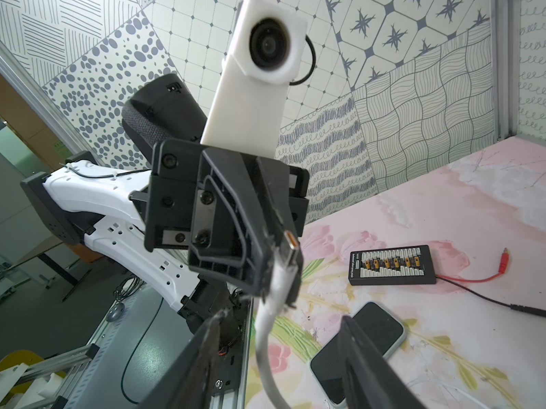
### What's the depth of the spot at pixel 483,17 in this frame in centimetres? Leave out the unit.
48.4

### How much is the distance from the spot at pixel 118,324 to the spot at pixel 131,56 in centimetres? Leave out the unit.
71.2

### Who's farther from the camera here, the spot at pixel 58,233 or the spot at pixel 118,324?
spot at pixel 118,324

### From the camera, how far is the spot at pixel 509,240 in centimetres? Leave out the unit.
37.7

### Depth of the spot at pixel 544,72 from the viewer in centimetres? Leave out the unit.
45.8

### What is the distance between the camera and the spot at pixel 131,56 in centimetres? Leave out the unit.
52.0

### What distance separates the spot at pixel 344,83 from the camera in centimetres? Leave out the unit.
54.2

